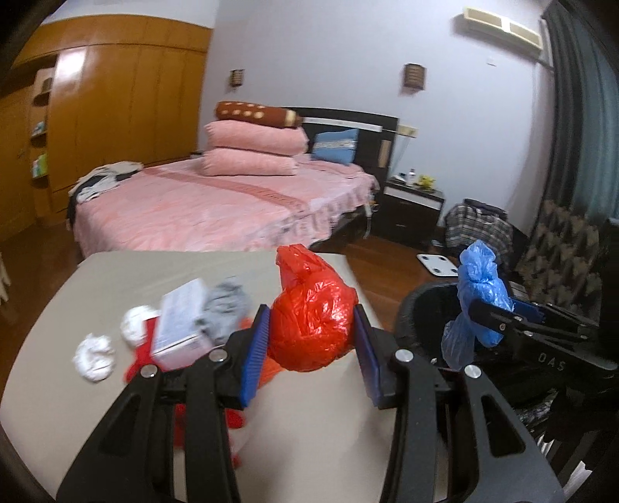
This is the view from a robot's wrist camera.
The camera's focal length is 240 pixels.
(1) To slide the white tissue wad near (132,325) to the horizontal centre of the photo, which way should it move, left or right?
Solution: right
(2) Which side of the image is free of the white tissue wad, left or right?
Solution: right
